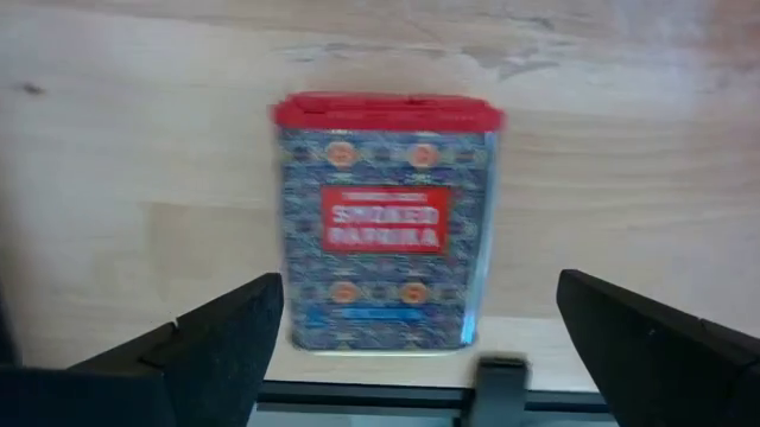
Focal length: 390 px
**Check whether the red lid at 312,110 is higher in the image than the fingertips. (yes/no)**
Yes.

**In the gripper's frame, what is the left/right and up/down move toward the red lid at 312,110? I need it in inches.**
1.1 left, 1.8 up

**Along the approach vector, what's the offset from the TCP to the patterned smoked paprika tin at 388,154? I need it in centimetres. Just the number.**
0.9

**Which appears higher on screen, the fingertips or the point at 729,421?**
The fingertips.

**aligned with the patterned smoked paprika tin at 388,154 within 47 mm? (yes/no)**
Yes.

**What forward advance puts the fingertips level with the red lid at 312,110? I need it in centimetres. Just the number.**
1.0

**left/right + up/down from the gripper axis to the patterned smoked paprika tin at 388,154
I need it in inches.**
0.3 left, 1.4 up

